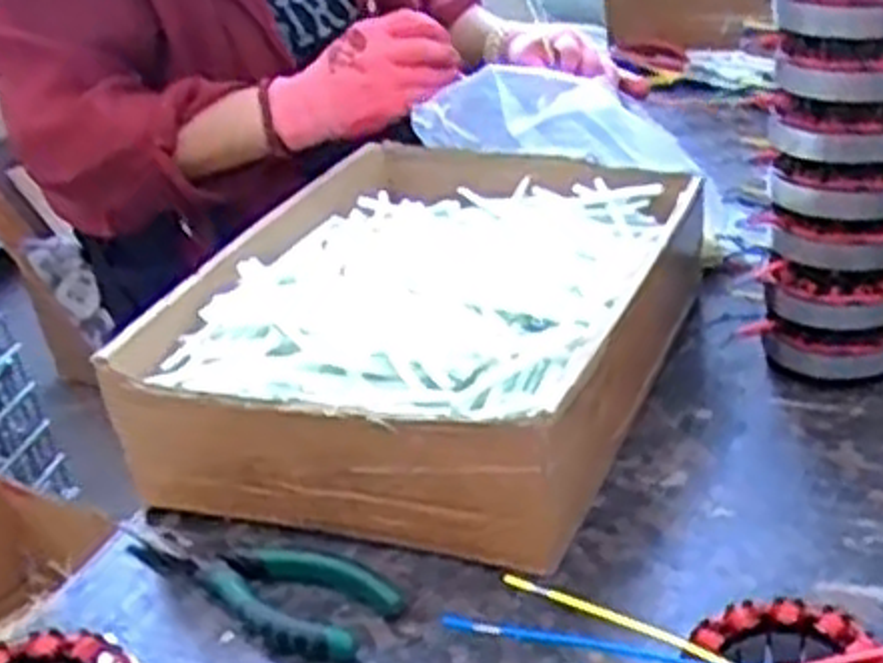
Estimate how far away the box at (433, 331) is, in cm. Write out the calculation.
Endpoints: (95, 358), (663, 358)
Real size ≈ 33.8 cm
Size in pixels = 663 − 95 = 568 px
Focal length ≈ 1190 px
Distance from the camera = focal length × real size / size in pixels = 1190 × 33.8 / 568 = 70.8 cm
